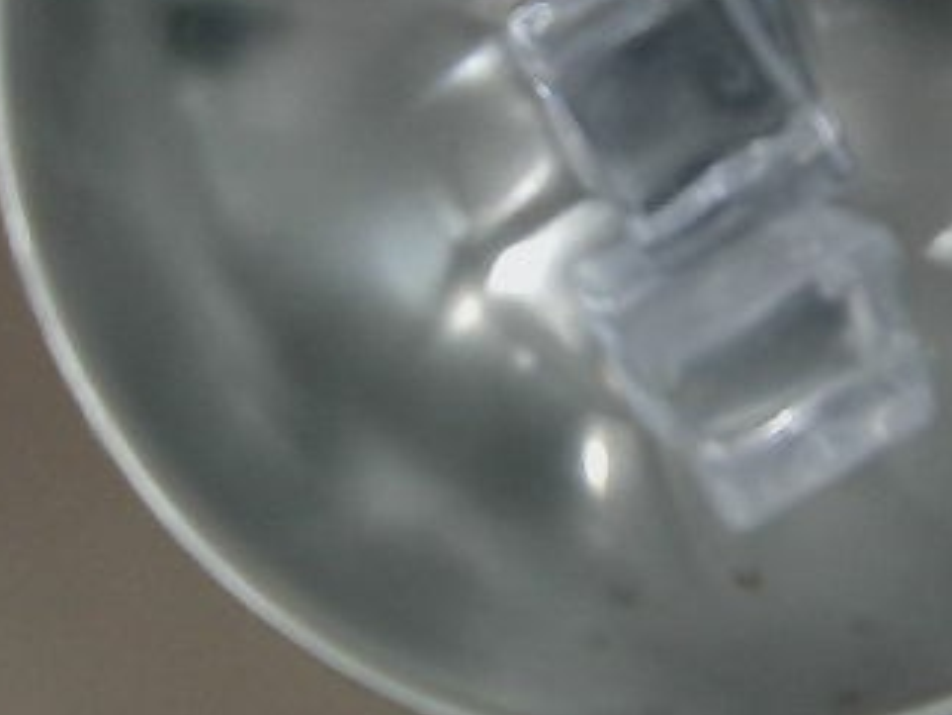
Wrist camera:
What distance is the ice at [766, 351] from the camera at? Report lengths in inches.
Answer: About 4.8 inches from the camera.
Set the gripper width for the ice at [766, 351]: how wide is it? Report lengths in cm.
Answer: Just about 2.7 centimeters.
